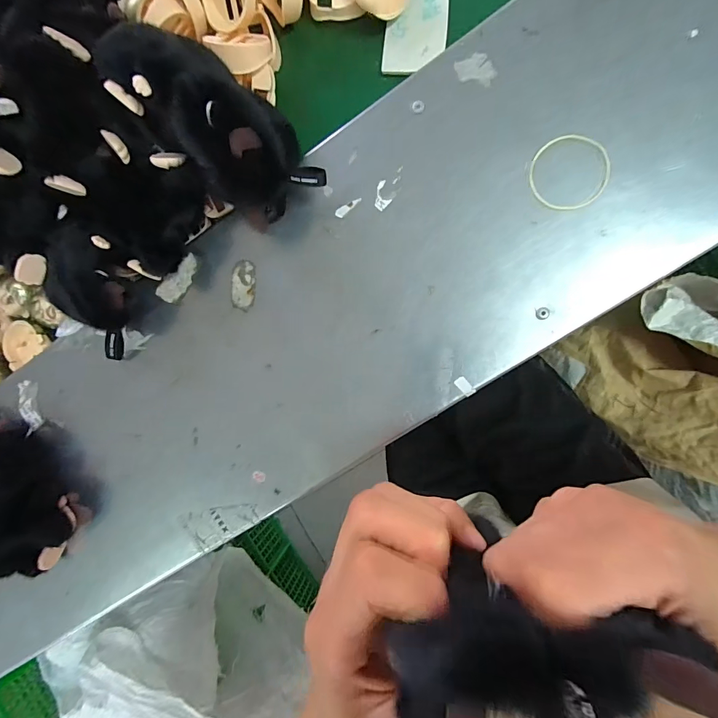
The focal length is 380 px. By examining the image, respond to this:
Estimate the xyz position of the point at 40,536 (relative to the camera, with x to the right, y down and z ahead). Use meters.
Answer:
(-0.277, 0.155, 0.333)

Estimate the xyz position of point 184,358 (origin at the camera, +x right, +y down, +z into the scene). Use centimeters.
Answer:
(-15.7, 0.0, 34.3)

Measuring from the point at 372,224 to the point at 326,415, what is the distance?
0.164 meters

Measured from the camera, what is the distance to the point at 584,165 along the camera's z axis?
284 mm

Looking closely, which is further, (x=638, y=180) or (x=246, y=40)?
(x=246, y=40)

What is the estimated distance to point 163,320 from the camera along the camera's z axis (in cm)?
34.6

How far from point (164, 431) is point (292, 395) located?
4.97 inches

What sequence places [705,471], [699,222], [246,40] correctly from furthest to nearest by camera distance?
[705,471] → [246,40] → [699,222]

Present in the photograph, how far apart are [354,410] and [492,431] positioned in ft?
0.556

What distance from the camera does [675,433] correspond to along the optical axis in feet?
1.703

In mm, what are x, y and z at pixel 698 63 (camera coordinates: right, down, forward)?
(242, -211, 273)

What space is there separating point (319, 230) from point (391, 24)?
7.43 inches

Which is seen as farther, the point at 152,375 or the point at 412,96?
the point at 152,375

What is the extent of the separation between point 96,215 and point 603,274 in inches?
15.68

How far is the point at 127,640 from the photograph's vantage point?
52.3cm

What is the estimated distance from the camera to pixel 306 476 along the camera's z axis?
1.073 ft

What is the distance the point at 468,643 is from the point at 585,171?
0.311m

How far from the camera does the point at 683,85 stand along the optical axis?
0.276 m

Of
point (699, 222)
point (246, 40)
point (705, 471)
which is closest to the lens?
point (699, 222)

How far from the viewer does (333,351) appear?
1.060 ft

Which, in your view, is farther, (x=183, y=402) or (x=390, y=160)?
(x=183, y=402)

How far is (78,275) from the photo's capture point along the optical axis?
0.293 metres

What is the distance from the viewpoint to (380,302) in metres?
0.315
